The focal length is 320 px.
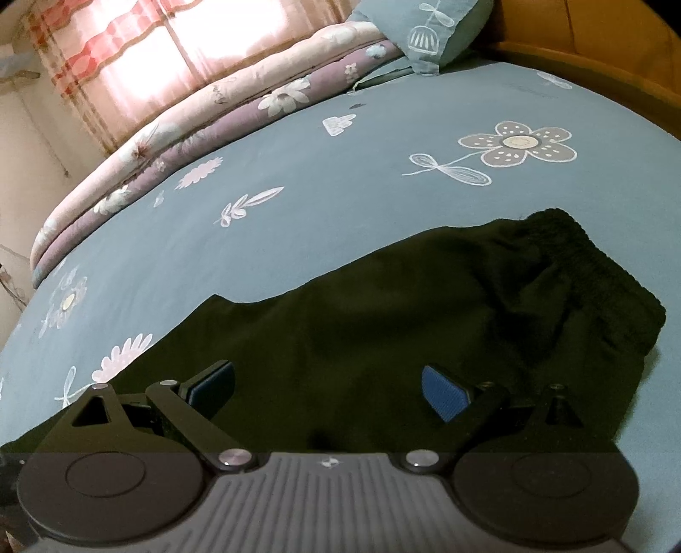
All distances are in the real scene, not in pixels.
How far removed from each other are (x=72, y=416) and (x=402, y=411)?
159 millimetres

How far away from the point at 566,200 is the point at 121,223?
1.063 metres

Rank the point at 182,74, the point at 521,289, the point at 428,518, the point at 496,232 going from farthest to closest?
1. the point at 182,74
2. the point at 496,232
3. the point at 521,289
4. the point at 428,518

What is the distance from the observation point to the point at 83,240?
98.6 cm

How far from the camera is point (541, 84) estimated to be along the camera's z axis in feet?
1.394

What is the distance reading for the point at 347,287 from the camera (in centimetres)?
22.6

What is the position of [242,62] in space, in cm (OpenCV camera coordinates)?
(-64.3, -167.8, 179.0)

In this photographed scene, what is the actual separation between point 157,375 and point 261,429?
14.0 centimetres

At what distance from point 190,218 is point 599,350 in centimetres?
60.9

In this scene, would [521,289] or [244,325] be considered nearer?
[521,289]

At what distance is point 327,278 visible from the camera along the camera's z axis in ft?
0.793

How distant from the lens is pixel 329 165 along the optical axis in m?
0.452

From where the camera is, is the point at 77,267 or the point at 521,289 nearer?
the point at 521,289

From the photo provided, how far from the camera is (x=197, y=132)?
2.777 ft

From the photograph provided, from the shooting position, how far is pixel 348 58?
74.3 centimetres

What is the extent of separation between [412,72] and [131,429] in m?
0.962

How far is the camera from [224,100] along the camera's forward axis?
2.596 feet

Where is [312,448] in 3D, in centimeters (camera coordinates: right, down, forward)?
(-1.1, 9.5, 17.8)

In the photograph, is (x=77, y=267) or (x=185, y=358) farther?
(x=77, y=267)

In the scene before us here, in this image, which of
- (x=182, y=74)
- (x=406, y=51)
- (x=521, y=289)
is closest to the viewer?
(x=521, y=289)

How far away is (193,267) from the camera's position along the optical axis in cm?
40.7

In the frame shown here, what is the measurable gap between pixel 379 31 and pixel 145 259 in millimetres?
886

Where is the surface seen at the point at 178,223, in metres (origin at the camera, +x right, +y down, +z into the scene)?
(-0.291, -0.133, 0.548)
